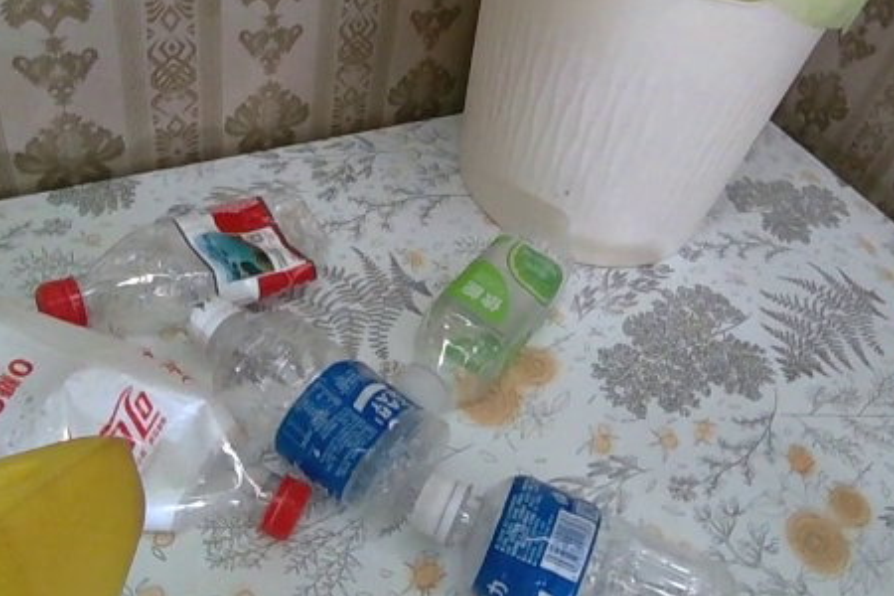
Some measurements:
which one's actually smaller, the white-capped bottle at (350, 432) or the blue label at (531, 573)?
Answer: blue label
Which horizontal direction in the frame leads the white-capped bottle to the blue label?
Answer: right
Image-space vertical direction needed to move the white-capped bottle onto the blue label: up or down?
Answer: down
